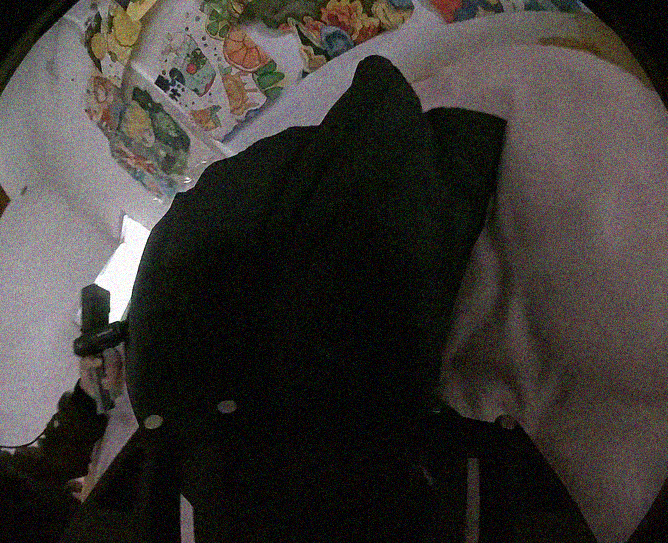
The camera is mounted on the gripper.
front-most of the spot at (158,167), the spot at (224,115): spot at (224,115)
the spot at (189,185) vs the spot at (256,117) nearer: spot at (256,117)
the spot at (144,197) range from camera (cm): 84
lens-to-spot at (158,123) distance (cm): 46
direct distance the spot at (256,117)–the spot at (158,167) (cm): 47
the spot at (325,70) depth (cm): 31
